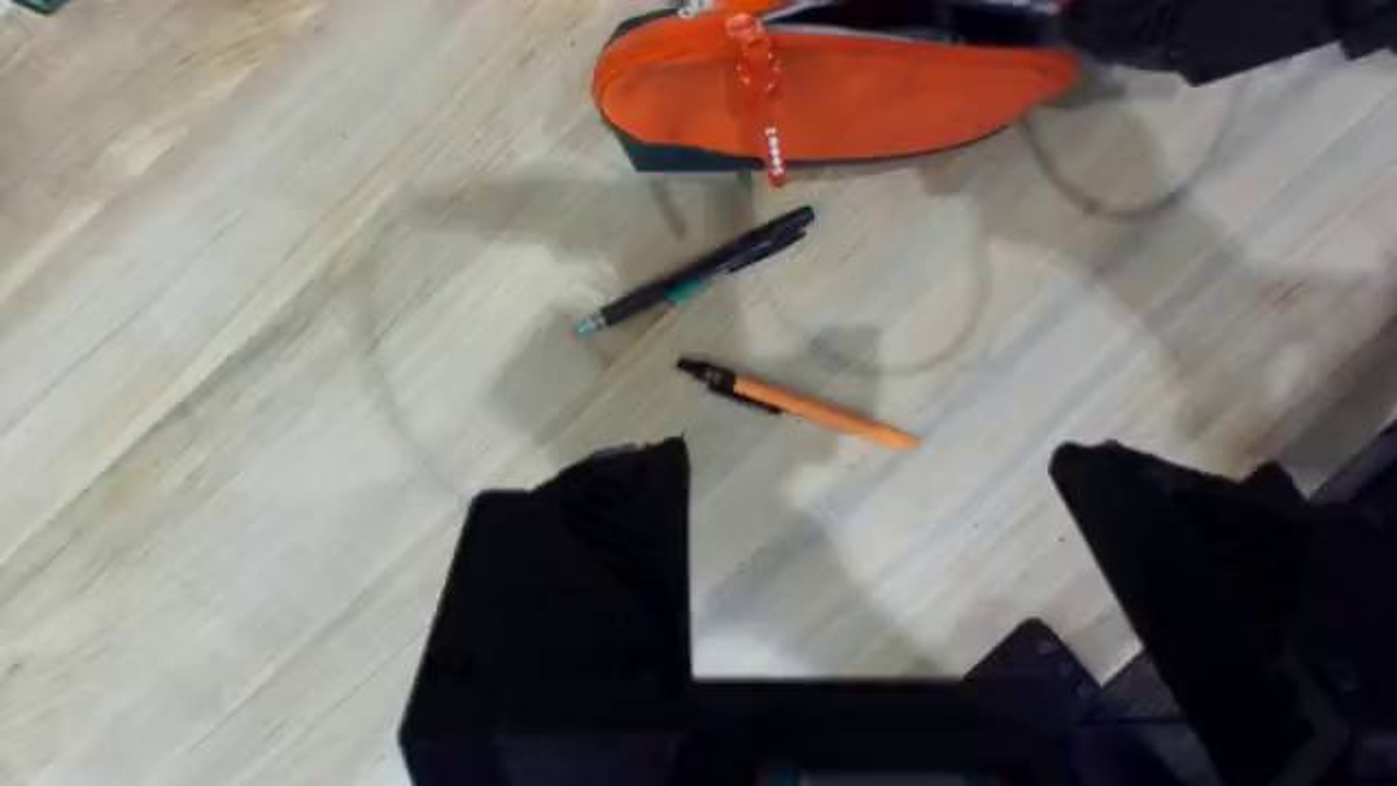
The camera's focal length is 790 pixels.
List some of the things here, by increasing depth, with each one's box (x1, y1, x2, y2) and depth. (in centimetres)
- orange pencil case: [592, 0, 1078, 186], 34.5 cm
- black pen: [576, 205, 814, 334], 42.8 cm
- orange pen: [677, 358, 919, 450], 43.7 cm

